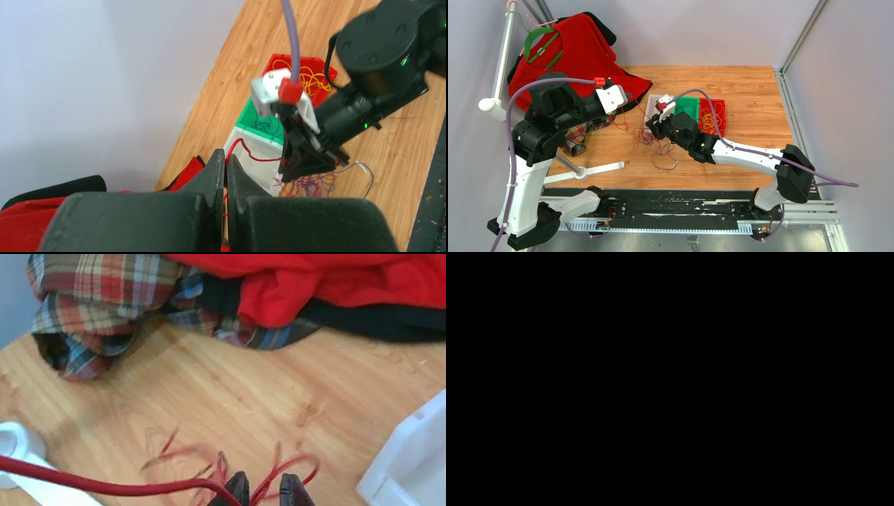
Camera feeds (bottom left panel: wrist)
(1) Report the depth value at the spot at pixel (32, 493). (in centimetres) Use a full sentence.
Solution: The spot at pixel (32, 493) has a depth from the camera of 42.9 cm.
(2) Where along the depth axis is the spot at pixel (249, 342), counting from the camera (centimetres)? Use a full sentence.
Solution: From the viewpoint of this photo, the spot at pixel (249, 342) is 47.3 cm away.
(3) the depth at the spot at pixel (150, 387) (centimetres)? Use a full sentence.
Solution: The spot at pixel (150, 387) appears at a camera distance of 49.0 cm.
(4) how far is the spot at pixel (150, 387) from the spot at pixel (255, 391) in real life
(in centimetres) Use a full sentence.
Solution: The real-world distance between the spot at pixel (255, 391) and the spot at pixel (150, 387) is approximately 10.9 cm.
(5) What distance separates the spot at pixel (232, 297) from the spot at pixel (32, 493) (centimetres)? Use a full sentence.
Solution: Between the spot at pixel (232, 297) and the spot at pixel (32, 493), the distance is 25.2 cm.
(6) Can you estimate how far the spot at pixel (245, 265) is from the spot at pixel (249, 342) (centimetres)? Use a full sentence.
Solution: The spot at pixel (245, 265) lies at a distance from the spot at pixel (249, 342) of about 7.5 cm.
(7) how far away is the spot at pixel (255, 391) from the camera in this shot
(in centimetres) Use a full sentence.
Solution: The camera is separated from the spot at pixel (255, 391) by 45.3 cm.
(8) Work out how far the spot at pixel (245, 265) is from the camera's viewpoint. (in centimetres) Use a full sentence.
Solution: From where the picture was taken, the spot at pixel (245, 265) is about 43.7 cm away.
